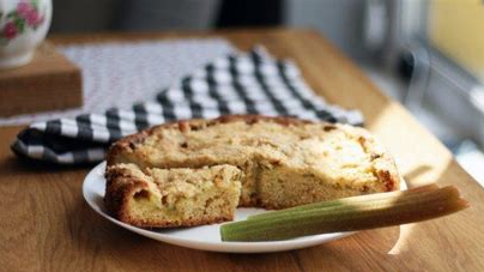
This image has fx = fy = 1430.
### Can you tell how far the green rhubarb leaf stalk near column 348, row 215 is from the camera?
approx. 109.0 centimetres

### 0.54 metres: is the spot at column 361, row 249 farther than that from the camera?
yes

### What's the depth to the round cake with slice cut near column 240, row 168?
approx. 118.8 centimetres

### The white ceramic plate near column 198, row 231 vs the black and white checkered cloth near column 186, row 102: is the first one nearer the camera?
yes

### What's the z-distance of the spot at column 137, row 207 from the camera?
approx. 111.6 centimetres

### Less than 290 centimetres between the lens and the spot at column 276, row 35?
yes

